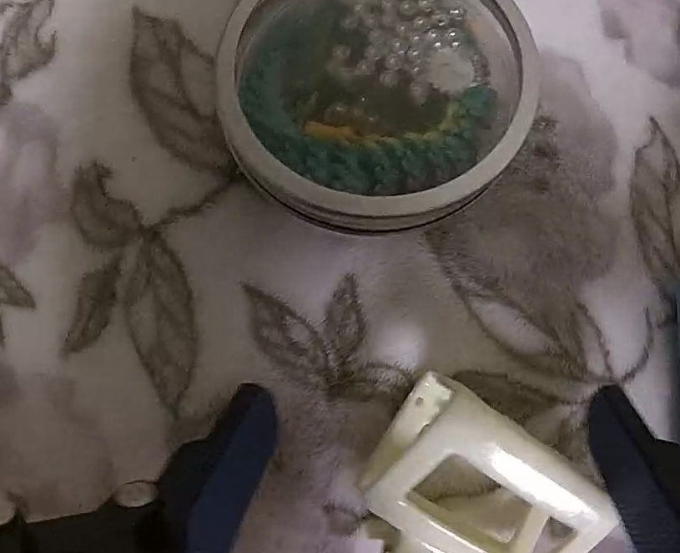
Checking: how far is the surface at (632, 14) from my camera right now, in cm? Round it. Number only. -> 13
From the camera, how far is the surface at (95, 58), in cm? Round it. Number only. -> 13
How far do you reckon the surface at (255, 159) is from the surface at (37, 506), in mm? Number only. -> 122
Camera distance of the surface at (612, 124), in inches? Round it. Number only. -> 5
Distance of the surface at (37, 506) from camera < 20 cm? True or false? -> True.
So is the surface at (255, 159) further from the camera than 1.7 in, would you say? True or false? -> True.
